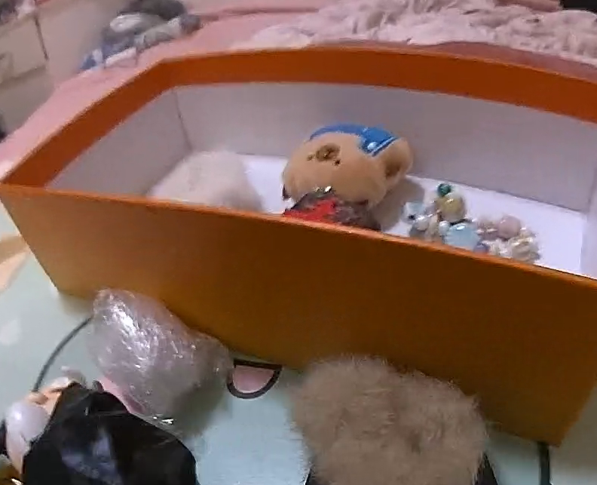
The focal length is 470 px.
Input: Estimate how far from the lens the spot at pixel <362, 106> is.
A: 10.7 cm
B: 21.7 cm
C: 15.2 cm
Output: B: 21.7 cm
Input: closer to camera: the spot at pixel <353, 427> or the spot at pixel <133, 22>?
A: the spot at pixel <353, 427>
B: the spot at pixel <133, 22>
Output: A: the spot at pixel <353, 427>
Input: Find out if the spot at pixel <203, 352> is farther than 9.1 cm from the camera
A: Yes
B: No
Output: A: Yes
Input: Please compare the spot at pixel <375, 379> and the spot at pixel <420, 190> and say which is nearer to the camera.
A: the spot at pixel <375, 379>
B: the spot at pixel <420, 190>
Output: A: the spot at pixel <375, 379>
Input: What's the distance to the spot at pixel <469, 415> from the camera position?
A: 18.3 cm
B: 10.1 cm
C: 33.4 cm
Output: B: 10.1 cm
